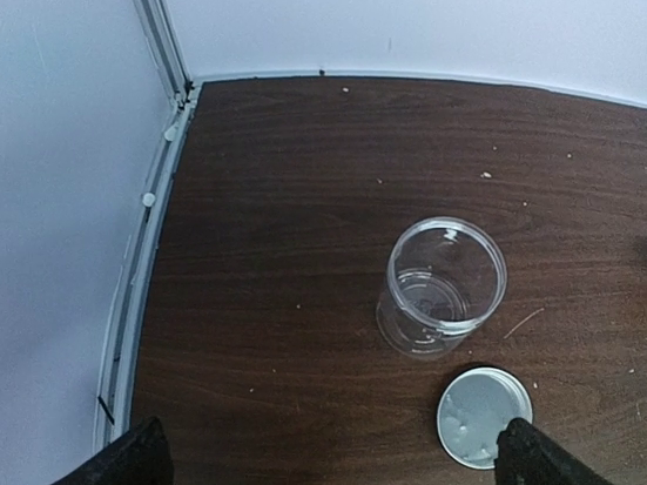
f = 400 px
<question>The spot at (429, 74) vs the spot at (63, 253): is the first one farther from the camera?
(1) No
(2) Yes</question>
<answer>2</answer>
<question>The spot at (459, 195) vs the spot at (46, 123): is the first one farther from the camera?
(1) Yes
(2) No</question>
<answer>1</answer>
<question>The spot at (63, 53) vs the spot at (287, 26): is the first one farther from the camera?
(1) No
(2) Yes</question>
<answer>1</answer>
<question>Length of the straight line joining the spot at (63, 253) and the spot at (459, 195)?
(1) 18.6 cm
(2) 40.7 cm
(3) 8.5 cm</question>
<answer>2</answer>
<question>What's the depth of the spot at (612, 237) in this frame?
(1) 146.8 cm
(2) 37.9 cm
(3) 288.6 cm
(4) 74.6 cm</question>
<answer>2</answer>
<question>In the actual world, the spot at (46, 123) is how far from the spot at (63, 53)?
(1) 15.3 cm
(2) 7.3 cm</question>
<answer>2</answer>
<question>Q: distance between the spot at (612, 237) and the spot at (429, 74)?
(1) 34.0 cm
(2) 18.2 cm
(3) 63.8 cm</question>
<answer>1</answer>
